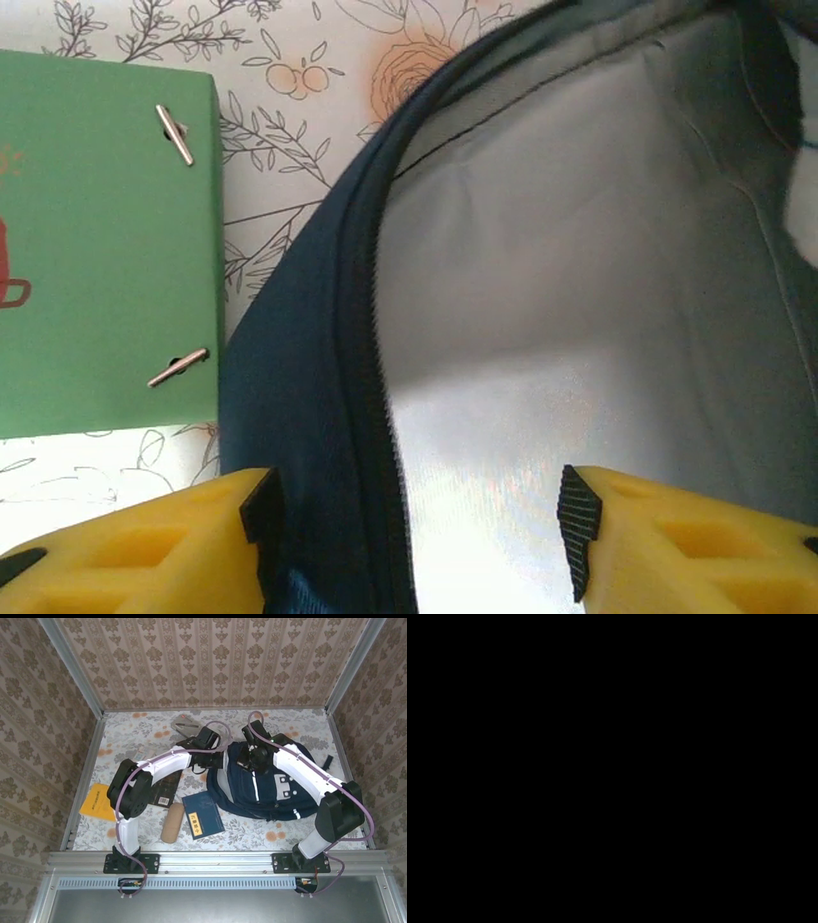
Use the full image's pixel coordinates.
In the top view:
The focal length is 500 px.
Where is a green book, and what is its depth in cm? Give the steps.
Position in the image: (104, 244)
Opposite edges: (111, 63), (111, 429)
Span in the image = 429 - 63 = 366 px
True span ≈ 9.0 cm
Distance = focal length · true span / span in the image = 500 · 9.0 / 366 = 12.3 cm
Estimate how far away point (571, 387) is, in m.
0.20
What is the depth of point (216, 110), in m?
0.14
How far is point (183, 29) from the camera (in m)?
0.14
